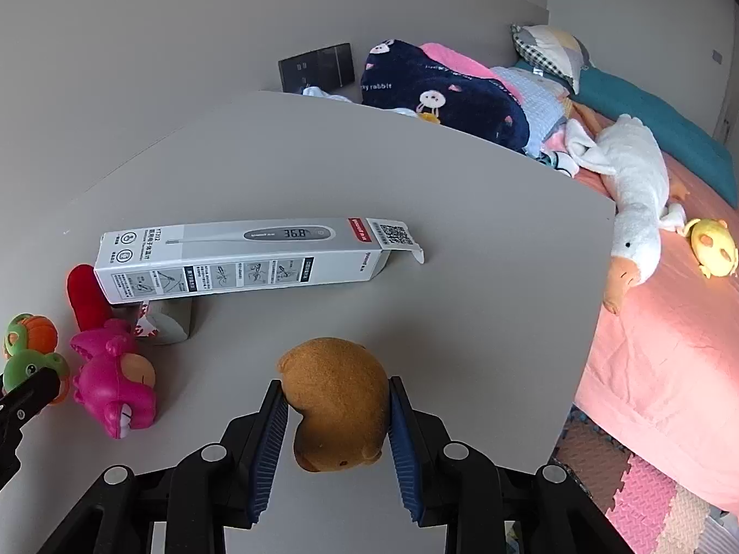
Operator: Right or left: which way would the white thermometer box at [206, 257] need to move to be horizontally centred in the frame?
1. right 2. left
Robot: 1.
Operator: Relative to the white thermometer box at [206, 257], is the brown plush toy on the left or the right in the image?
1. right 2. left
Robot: 1.
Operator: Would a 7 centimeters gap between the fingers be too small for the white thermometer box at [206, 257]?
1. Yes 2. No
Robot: 2.
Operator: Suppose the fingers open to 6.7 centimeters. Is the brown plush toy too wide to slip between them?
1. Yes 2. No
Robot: 2.
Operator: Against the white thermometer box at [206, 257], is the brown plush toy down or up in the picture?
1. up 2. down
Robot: 2.
